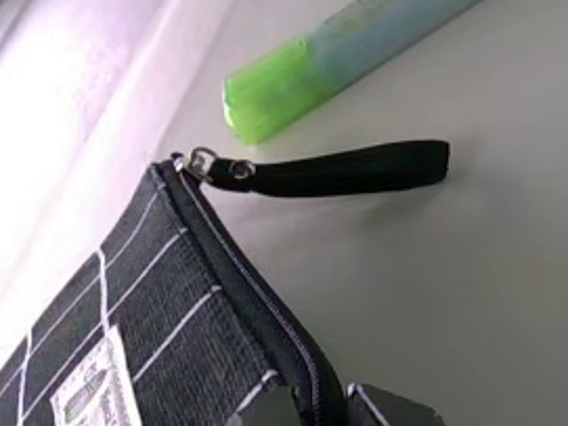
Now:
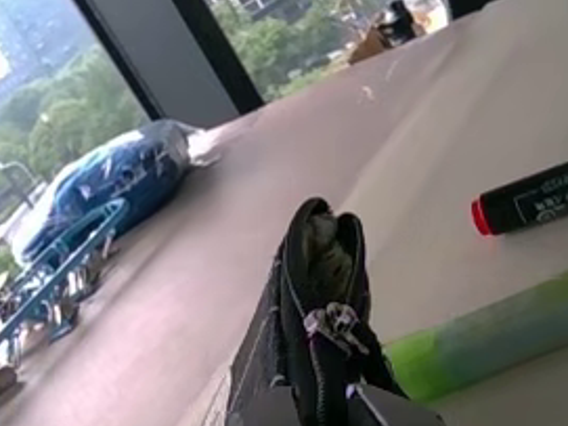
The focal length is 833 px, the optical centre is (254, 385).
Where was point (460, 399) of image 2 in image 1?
[341, 105]
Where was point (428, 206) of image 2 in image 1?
out of view
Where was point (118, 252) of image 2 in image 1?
out of view
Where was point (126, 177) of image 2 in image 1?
out of view
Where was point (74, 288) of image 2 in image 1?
out of view
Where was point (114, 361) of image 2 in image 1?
out of view
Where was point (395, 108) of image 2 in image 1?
out of view
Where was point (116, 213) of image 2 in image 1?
out of view
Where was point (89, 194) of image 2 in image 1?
out of view
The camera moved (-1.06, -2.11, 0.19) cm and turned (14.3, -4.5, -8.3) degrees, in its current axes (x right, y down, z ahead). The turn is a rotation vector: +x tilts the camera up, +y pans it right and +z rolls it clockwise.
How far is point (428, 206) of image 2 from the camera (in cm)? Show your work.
Same point in image 1: out of view, so can't triangulate
Depth by eye ~ 36.9 cm
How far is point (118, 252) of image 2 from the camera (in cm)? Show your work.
Same point in image 1: out of view, so can't triangulate
Depth by eye ~ 60.0 cm
